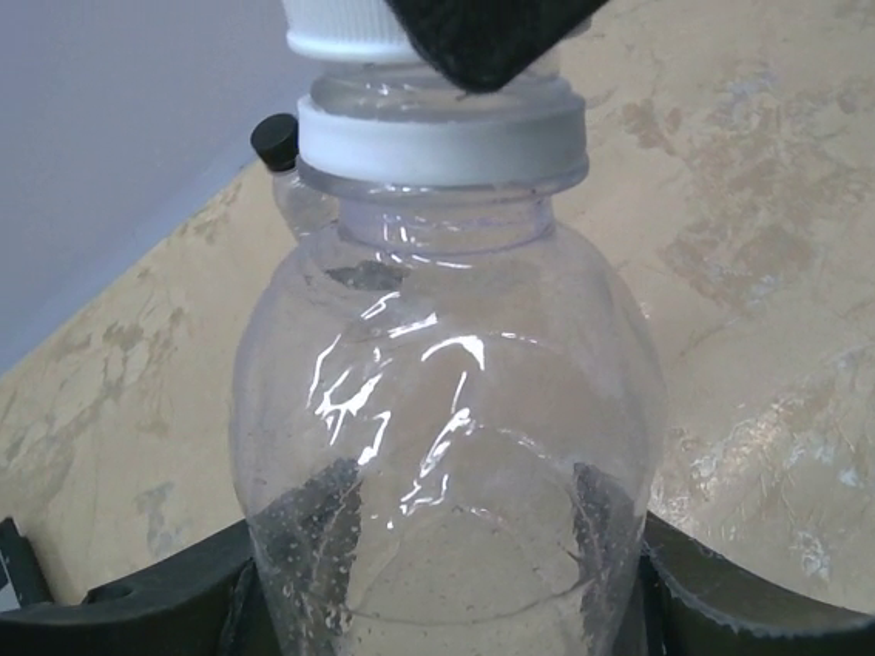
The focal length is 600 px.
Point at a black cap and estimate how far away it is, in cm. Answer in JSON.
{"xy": [277, 135], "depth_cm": 32.7}
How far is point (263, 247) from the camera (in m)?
0.53
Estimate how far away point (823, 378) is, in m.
0.34
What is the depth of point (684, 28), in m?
0.51
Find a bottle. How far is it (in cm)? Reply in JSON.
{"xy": [307, 209], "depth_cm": 35.6}
